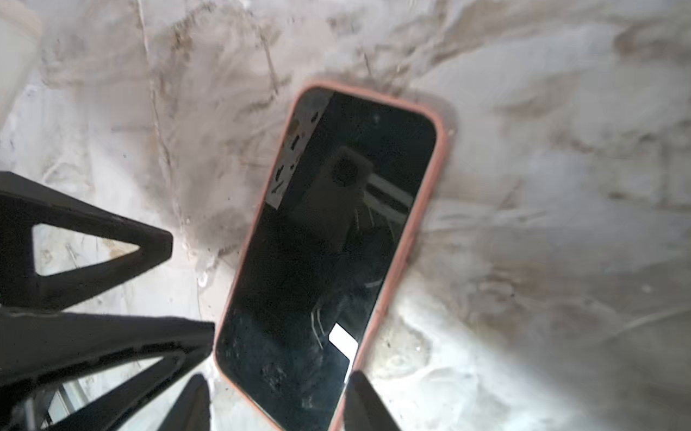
From the camera's viewpoint, is the spot at x=91, y=211 closer in than the spot at x=223, y=396? Answer yes or no.
Yes.

Depth reading at the phone @ x=332, y=255? Answer in a sentence.
The phone @ x=332, y=255 sits about 6.6 inches away.

Camera distance of the spot at x=499, y=367? Tell me briefly.
About 6.0 inches.

